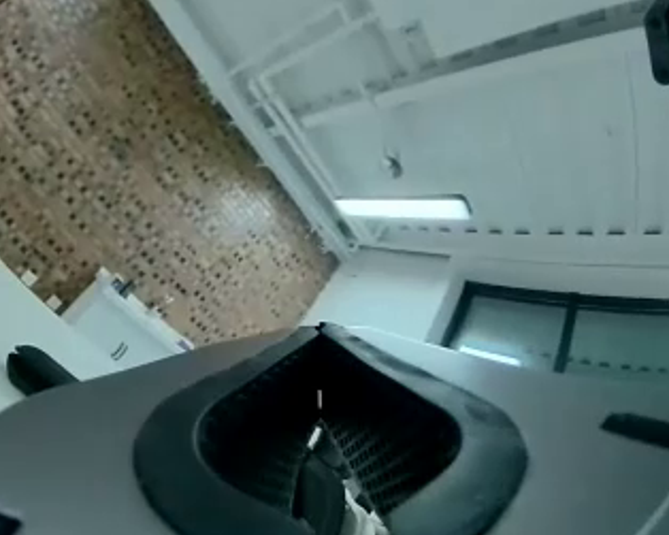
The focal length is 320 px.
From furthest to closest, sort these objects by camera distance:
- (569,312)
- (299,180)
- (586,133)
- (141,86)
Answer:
(299,180)
(569,312)
(141,86)
(586,133)

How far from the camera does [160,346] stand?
2.00 m

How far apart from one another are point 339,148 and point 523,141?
5.045 ft

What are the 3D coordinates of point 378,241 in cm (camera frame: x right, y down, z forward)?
(44.8, -25.2, 333.2)

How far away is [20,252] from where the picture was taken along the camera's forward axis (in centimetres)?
161.5

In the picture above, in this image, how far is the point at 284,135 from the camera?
8.214 ft

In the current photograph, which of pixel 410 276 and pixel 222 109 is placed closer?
pixel 222 109

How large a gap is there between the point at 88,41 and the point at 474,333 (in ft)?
12.29

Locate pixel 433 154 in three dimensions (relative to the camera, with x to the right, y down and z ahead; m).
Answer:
(0.753, -0.810, 2.258)

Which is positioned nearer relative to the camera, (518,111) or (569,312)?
(518,111)

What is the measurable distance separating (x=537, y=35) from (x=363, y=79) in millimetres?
1179

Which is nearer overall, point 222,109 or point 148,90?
point 148,90

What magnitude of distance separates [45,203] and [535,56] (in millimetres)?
2995

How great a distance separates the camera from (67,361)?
0.60 meters

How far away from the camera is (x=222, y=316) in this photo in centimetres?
277.1

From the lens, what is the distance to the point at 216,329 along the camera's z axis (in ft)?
9.02

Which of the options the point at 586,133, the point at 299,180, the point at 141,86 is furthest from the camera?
the point at 299,180

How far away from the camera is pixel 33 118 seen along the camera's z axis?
145.3cm

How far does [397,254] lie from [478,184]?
46.67 inches

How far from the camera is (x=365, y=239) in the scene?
10.895 feet

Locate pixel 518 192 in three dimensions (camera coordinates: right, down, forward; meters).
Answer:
(1.332, -0.470, 2.134)

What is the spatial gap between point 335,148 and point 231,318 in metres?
1.79

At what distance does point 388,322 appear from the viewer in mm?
2802
